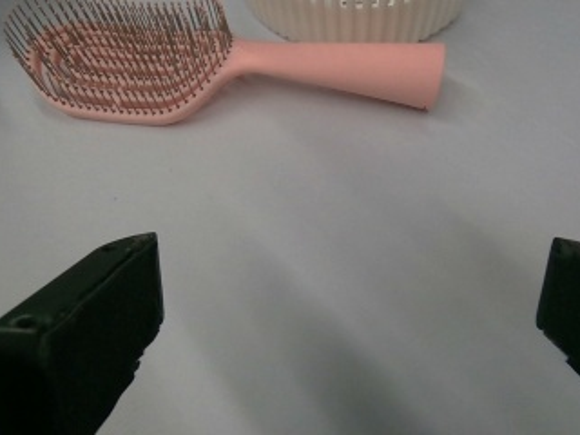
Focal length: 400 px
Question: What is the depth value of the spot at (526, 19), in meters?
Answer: 0.220 meters

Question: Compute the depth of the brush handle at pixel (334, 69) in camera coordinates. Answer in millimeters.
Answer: 188 millimeters

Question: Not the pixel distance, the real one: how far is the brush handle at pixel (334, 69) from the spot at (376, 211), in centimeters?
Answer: 7.2 centimeters

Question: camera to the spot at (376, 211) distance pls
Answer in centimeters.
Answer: 17.0 centimeters

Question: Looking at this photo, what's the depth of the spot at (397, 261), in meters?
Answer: 0.157 meters

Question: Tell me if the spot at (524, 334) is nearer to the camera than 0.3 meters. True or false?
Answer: True

